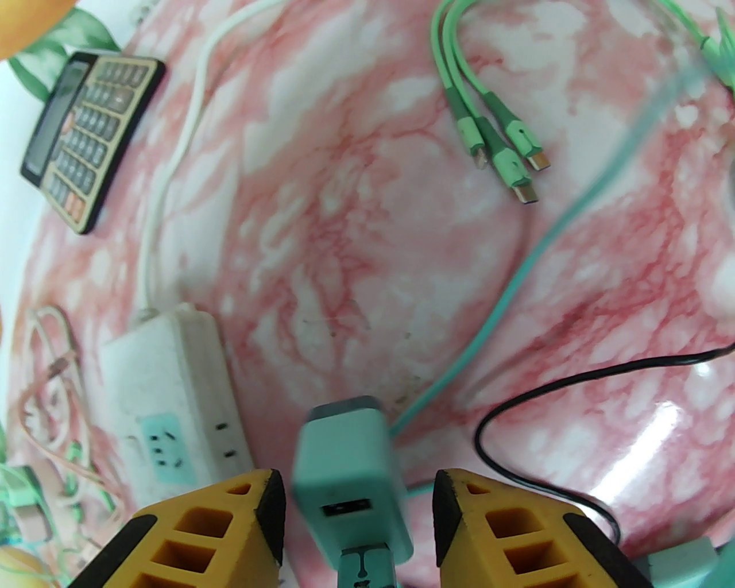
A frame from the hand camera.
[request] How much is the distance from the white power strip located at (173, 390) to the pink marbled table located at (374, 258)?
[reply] about 10.2 centimeters
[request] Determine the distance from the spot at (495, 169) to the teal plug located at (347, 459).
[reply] about 11.2 centimeters
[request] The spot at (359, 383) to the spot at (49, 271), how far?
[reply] about 33.2 centimeters
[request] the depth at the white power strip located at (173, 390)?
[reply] about 15.0 centimeters
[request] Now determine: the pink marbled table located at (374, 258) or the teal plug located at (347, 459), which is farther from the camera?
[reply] the pink marbled table
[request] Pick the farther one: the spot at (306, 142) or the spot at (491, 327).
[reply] the spot at (306, 142)
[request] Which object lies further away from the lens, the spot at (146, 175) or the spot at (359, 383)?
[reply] the spot at (146, 175)
